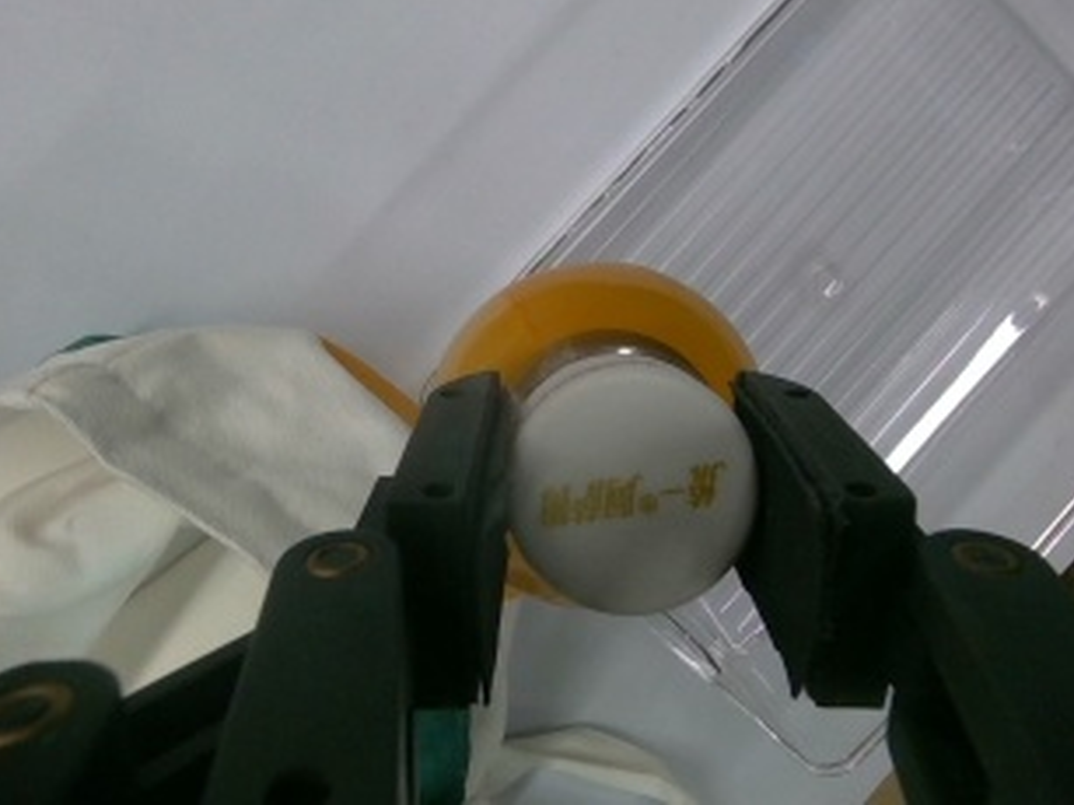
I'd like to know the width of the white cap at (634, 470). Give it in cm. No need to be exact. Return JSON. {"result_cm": 3}
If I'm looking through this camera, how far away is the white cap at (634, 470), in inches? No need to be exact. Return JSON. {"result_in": 3}
